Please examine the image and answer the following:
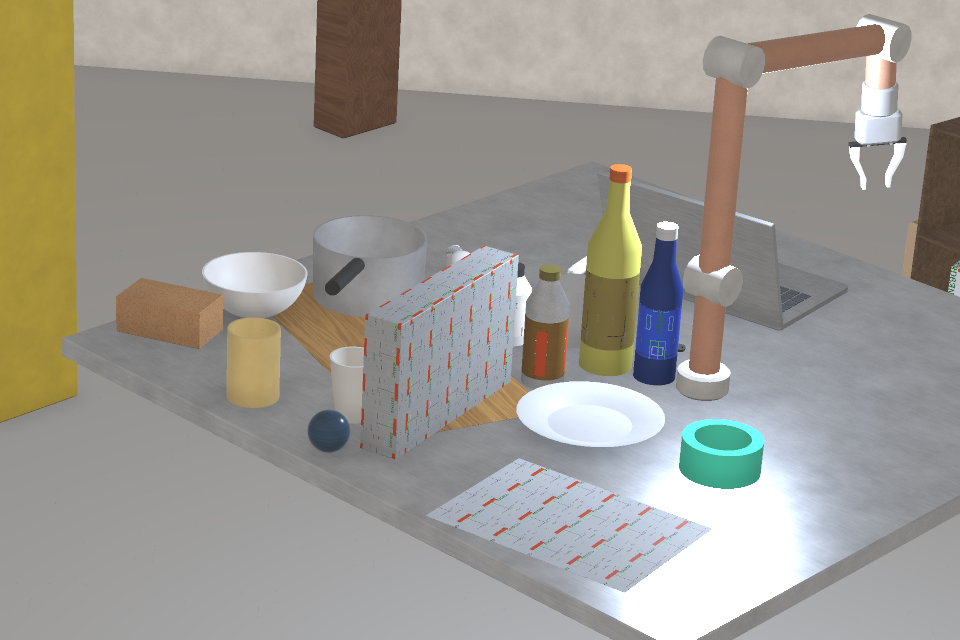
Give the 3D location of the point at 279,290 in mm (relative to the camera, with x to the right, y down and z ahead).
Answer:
(-289, -43, 3728)

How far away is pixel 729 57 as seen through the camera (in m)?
3.410

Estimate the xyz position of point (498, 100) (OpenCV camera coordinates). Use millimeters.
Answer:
(49, -580, 6828)

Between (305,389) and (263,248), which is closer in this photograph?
(305,389)

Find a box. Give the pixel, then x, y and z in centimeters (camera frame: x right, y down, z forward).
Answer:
(169,313), at (-44.1, -0.9, 366.8)

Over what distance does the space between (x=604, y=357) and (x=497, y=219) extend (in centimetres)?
59.9

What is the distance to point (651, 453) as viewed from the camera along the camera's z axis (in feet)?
11.312

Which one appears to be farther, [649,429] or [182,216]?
[182,216]

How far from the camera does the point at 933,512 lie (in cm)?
334.2

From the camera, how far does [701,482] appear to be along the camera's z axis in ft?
11.057

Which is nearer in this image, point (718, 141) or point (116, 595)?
point (718, 141)

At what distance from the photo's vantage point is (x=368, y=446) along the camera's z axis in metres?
3.406

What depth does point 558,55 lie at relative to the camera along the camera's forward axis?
6.798m

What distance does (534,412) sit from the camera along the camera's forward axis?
138.43 inches

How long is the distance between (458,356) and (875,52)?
2.487 ft

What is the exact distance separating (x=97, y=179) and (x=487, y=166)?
956mm

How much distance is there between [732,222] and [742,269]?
0.300m

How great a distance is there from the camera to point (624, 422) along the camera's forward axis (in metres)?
3.520
